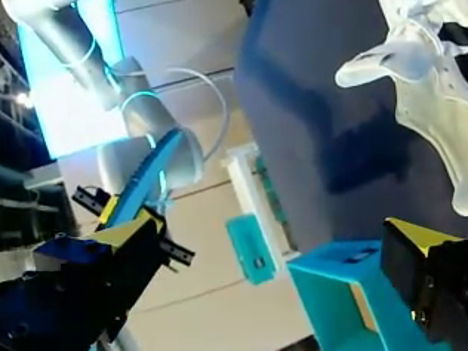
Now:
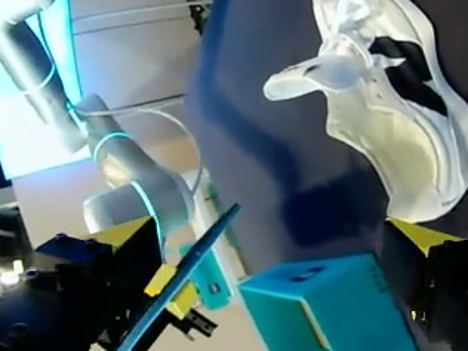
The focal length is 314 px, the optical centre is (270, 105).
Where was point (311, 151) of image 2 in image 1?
[369, 132]
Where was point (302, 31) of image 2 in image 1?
[365, 13]
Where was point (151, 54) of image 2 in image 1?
[197, 29]
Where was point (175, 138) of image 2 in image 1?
[223, 112]
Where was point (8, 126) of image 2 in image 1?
[52, 107]
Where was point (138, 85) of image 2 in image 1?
[184, 60]
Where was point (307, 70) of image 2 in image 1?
[383, 59]
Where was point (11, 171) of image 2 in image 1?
[55, 150]
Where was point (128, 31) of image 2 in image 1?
[172, 8]
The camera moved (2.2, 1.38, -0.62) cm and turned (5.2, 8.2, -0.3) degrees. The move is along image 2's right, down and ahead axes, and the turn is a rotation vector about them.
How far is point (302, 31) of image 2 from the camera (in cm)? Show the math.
Match in image 1: (365, 13)
Lens distortion: too large to triangulate
Estimated depth ≈ 47.9 cm
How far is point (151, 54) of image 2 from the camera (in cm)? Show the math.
Match in image 1: (197, 29)
Lens distortion: too large to triangulate
Estimated depth ≈ 246.4 cm
